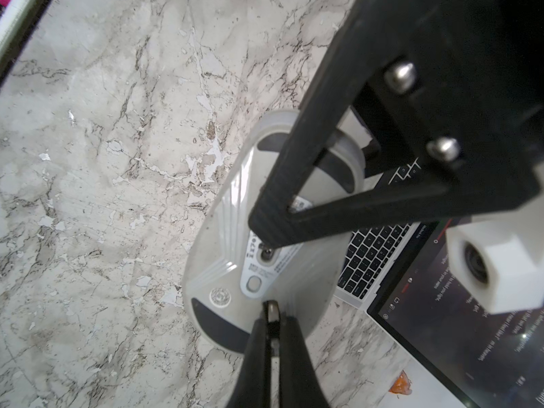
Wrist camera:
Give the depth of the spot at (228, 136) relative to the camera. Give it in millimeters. 251
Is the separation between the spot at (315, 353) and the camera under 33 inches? yes
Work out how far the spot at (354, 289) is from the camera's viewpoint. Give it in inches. 14
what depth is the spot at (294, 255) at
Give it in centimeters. 9
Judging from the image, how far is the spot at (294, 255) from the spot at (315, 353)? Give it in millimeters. 362
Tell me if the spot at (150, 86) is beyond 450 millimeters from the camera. no
